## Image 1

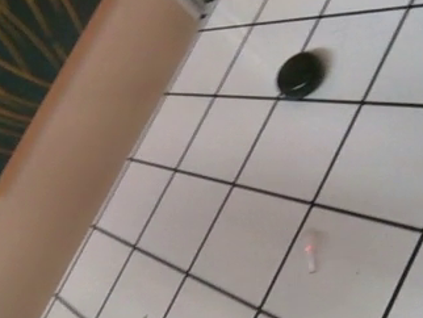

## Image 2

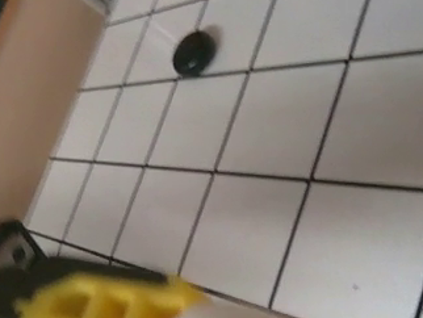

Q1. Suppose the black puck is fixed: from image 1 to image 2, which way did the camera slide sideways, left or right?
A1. right

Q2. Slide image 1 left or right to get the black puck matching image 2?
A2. left

